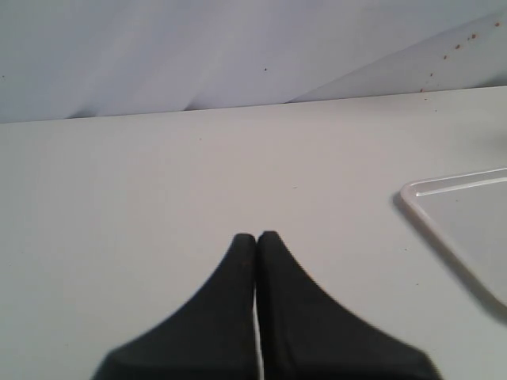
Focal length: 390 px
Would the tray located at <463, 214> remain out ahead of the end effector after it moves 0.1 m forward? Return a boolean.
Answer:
True
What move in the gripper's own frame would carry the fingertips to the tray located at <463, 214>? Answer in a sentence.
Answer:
Shift 0.225 m to the right, 0.118 m down and 0.278 m forward.
